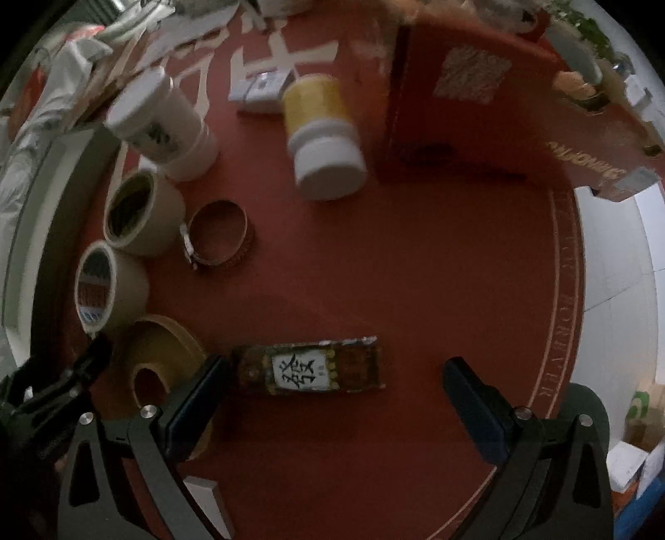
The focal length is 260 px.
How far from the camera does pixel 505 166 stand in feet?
0.381

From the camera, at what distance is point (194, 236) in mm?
131

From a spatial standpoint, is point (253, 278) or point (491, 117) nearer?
point (491, 117)

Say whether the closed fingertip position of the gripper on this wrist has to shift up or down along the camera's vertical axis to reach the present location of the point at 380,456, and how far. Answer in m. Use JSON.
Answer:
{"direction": "down", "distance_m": 0.054}

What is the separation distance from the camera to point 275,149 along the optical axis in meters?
0.137

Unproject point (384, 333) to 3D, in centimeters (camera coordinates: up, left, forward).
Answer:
(-2.4, -2.4, 12.0)

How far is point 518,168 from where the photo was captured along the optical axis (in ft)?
0.380

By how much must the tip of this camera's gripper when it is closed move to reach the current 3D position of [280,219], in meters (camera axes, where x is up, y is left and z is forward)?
(0.071, 0.030, 0.001)

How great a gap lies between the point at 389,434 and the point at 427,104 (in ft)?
0.490

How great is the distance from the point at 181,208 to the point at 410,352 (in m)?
0.153

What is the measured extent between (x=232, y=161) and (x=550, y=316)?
0.726 feet

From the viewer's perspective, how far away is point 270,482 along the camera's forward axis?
0.362ft

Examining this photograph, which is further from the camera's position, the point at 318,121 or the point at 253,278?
the point at 253,278

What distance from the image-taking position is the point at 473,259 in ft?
0.407

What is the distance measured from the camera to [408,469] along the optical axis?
4.29 inches

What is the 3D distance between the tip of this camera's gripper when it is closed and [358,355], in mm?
17

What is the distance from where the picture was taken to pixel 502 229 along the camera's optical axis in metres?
0.126

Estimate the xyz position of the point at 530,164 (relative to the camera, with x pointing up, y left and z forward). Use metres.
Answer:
(0.071, -0.117, 0.107)

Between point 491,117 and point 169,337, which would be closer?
point 491,117

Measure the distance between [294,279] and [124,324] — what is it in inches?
4.24

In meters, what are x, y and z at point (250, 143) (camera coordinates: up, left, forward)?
(0.089, 0.053, 0.139)

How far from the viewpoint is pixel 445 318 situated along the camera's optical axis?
120 mm

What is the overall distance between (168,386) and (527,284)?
20.5 centimetres

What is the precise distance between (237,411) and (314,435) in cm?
4.2

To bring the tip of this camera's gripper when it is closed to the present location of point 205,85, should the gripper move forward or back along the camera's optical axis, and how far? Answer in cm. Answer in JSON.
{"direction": "forward", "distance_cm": 2.3}
